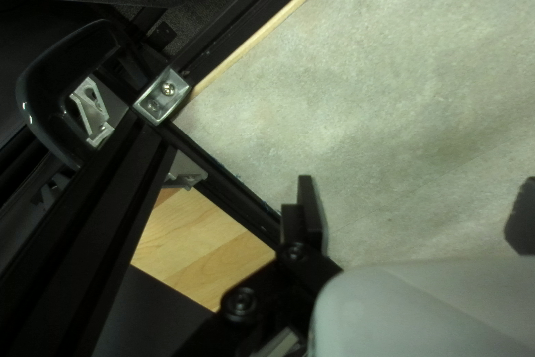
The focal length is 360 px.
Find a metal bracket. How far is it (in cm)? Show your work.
Location: (167, 91)
Opposite edges: (145, 116), (181, 76)
Size in the image = sqrt((181 - 145)^2 + (116 - 76)^2) = 54 px
Real size ≈ 3.4 cm
Distance = focal length * real size / size in the image = 360 * 3.4 / 54 = 22.7 cm
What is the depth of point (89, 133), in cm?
20.9
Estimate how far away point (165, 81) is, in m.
0.228
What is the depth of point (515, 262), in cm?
8.1
